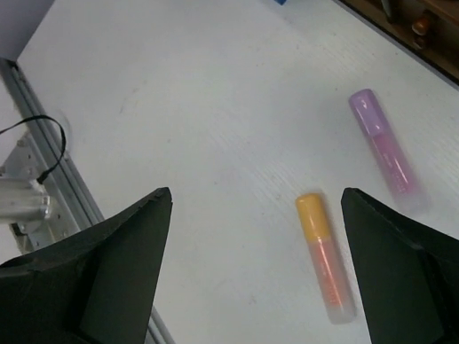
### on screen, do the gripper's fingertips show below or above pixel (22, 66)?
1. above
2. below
2

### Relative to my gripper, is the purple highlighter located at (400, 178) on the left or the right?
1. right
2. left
1

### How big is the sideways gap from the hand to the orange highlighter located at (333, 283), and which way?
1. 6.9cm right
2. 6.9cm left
1

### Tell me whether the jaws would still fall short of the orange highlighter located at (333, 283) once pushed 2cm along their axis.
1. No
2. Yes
2

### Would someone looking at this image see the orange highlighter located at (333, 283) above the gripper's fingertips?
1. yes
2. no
2

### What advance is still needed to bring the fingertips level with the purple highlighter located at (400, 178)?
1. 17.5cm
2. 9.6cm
2

